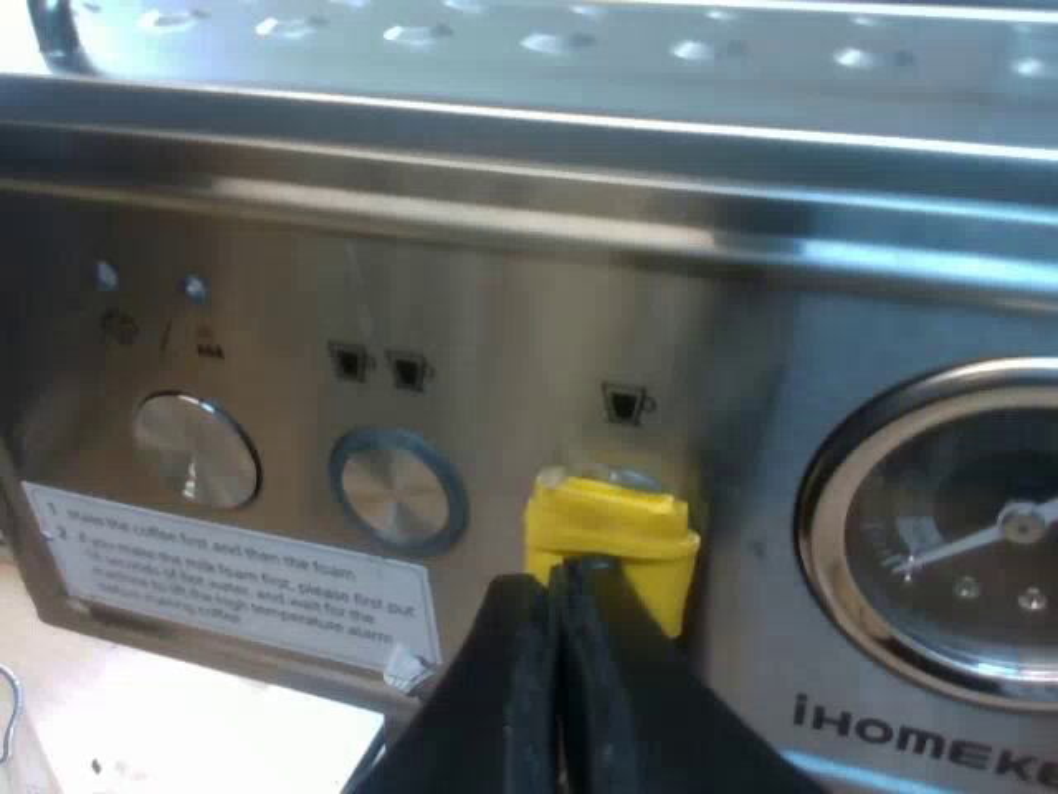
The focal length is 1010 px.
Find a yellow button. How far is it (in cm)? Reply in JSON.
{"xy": [609, 521], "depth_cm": 12.3}
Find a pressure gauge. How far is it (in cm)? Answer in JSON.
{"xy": [943, 546], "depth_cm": 12.0}
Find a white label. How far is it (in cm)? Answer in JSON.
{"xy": [232, 579], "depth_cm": 16.6}
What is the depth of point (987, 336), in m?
0.107
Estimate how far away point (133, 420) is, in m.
0.152
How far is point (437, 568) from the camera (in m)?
0.149
